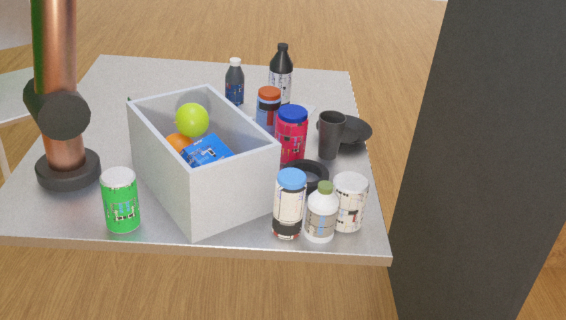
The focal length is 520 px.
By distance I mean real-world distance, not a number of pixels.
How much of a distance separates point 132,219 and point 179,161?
0.545 ft

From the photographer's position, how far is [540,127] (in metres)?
1.022

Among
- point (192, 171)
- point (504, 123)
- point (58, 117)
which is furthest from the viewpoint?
point (504, 123)

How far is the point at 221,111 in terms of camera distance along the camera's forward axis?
1.166 metres

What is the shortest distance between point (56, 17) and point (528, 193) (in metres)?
0.978

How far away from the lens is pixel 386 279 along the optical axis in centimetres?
209.8

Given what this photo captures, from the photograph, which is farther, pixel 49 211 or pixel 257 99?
pixel 257 99

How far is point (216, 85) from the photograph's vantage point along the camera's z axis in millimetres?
1576

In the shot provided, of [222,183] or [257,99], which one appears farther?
[257,99]

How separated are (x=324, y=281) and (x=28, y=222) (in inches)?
50.68

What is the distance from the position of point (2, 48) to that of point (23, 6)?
0.683ft

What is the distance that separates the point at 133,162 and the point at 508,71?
0.886 metres

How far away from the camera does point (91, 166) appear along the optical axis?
1133 millimetres

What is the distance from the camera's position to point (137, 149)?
1132 millimetres

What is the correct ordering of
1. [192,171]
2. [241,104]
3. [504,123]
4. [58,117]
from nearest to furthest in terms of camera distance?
[192,171] < [58,117] < [504,123] < [241,104]

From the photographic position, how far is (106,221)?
1010 mm

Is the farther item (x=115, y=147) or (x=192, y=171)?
(x=115, y=147)

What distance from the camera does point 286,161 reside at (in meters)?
1.238

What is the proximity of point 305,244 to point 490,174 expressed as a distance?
0.514 m

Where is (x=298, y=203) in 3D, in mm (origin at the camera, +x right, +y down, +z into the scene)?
(29, 83, 982)

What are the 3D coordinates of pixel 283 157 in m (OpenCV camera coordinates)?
(0.001, -0.006, 1.234)

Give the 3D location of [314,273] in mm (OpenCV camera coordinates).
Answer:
(129, 460, 2096)

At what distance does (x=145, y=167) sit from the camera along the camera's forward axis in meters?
1.118
